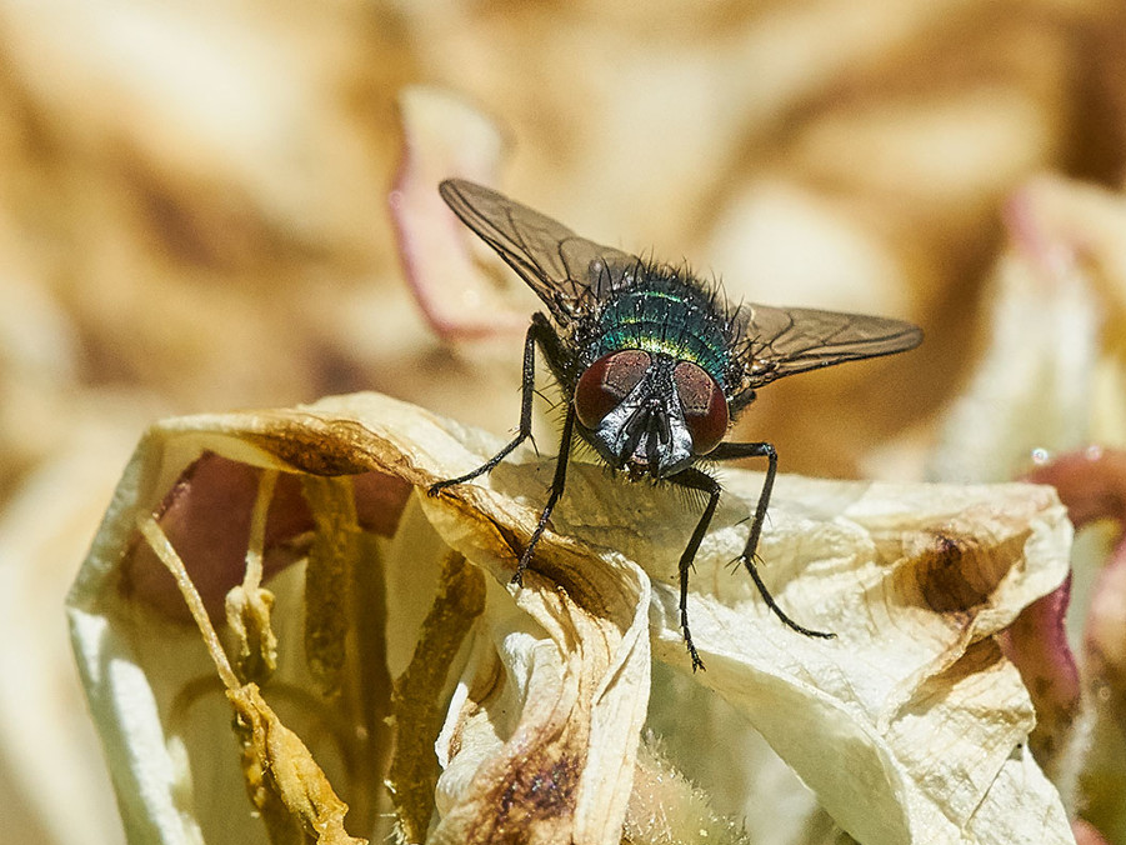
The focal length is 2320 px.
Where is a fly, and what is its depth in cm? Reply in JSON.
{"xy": [654, 364], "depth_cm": 4.3}
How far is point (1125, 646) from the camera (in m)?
0.05
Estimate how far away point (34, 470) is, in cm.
6.1
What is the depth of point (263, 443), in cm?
4.0
